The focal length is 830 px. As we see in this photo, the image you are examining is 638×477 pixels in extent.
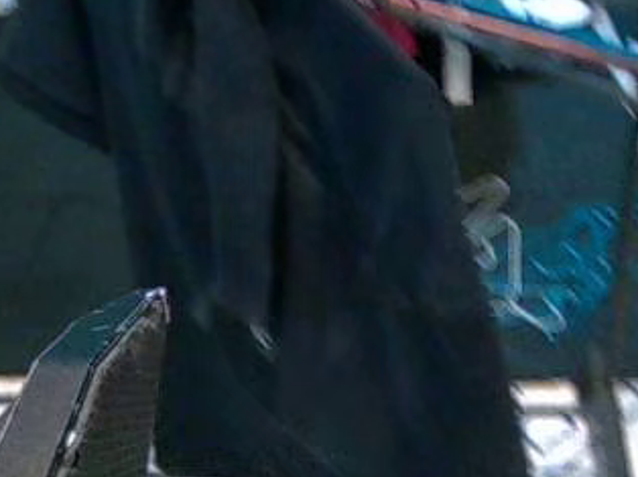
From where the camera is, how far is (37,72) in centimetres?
54.8

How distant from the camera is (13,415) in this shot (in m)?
0.087

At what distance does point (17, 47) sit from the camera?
0.549m

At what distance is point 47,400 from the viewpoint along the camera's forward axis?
87mm

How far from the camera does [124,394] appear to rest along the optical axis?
9.0 cm

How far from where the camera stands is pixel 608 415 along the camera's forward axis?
96.4 centimetres

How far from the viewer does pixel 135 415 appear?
0.307 feet
